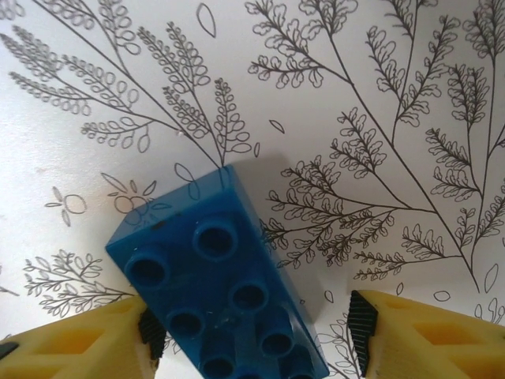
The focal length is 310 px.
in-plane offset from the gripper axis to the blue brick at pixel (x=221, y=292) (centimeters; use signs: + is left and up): +0.9, +1.9
